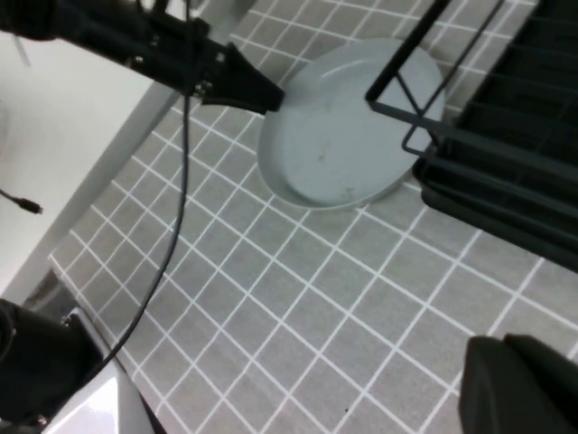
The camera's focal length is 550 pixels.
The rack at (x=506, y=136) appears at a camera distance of 41 cm.
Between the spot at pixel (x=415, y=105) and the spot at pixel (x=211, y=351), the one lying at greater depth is the spot at pixel (x=211, y=351).
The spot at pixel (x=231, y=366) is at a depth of 46 cm.
